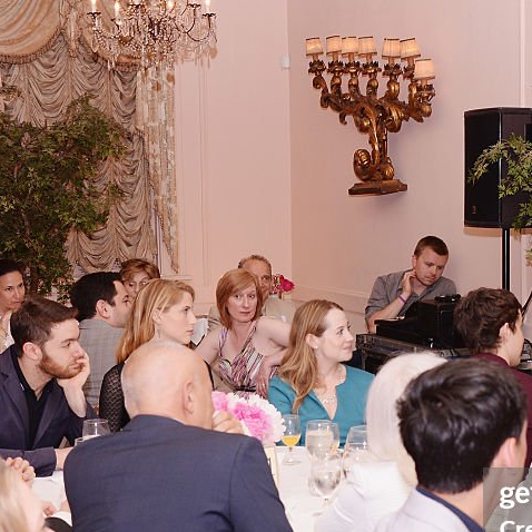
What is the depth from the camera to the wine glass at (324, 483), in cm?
302.3
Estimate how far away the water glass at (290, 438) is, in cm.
364.5
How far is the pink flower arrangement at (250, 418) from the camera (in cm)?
351.6
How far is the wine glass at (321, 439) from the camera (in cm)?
321.9
